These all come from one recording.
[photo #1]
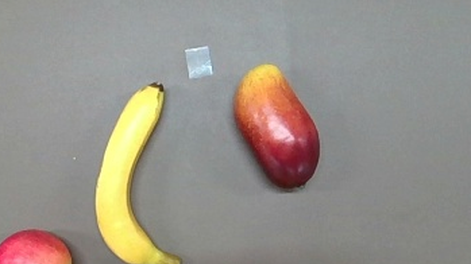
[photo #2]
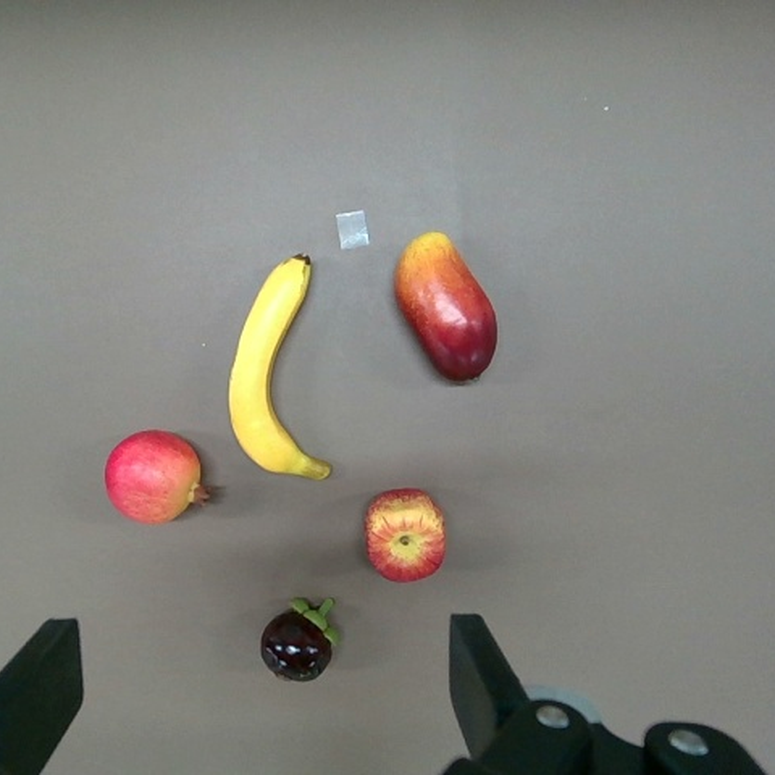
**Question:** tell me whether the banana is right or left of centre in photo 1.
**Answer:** left

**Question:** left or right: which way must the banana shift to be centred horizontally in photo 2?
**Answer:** right

